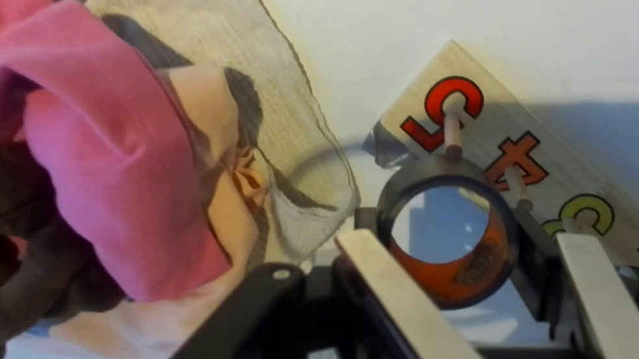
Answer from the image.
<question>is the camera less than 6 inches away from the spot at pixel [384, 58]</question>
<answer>No.</answer>
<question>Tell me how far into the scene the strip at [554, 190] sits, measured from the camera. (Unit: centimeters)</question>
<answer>I'd estimate 23.0 centimeters.</answer>
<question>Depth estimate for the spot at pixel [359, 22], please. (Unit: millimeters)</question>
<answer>235 millimeters from the camera.</answer>
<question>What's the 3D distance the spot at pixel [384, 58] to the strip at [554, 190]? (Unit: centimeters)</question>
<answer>~10.8 centimeters</answer>
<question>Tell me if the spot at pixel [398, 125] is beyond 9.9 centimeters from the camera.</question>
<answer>Yes.</answer>
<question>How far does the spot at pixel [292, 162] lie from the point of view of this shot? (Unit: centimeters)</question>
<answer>I'd estimate 27.2 centimeters.</answer>
